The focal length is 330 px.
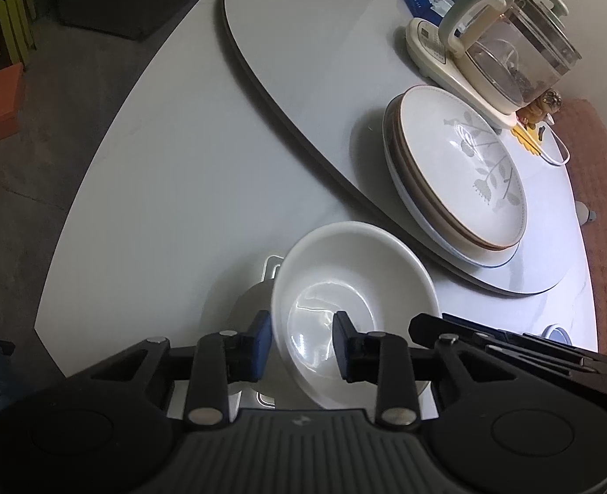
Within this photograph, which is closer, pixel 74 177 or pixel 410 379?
pixel 410 379

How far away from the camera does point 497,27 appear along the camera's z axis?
321 millimetres

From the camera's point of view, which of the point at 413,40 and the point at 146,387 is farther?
the point at 413,40

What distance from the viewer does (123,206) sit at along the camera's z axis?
22.4 centimetres

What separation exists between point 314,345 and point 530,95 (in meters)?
0.491

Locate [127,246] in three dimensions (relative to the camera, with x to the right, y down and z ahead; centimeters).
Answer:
(-12.8, 0.0, 21.7)

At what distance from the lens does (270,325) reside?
142 mm

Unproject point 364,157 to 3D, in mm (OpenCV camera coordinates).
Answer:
(58, -86, 306)

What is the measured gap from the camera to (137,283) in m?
0.211

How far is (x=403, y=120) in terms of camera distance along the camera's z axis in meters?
0.267

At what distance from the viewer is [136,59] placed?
45.99 inches

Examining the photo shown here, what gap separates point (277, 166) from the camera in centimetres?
28.9

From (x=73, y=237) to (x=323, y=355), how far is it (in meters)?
0.195

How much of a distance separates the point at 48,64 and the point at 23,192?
0.683 meters

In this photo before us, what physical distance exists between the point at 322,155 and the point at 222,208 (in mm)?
101

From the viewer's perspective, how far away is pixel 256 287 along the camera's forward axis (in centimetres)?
24.2

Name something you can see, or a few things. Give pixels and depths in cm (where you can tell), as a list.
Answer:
- white bowl (354, 292): 21.3 cm
- grey turntable (304, 55): 33.3 cm
- glass kettle (519, 55)
- table (181, 195): 24.6 cm
